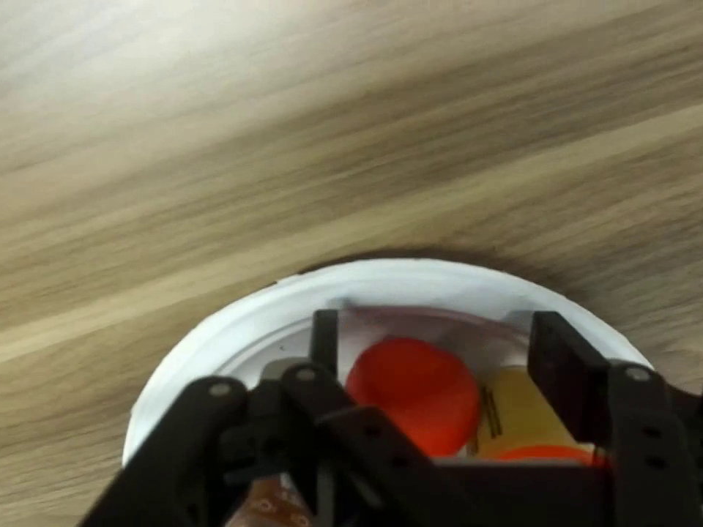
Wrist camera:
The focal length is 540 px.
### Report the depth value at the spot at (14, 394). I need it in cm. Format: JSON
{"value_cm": 21.7}

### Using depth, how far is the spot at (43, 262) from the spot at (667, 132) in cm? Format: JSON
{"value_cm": 21.8}

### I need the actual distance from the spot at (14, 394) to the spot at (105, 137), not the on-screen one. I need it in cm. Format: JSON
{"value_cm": 11.8}

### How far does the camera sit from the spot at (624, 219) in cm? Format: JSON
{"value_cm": 18.4}

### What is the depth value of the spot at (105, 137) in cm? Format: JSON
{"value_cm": 17.7}

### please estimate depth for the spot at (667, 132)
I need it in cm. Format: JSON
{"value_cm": 17.3}

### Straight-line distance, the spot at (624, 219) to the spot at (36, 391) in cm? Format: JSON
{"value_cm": 23.3}

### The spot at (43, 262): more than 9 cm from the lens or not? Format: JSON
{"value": true}

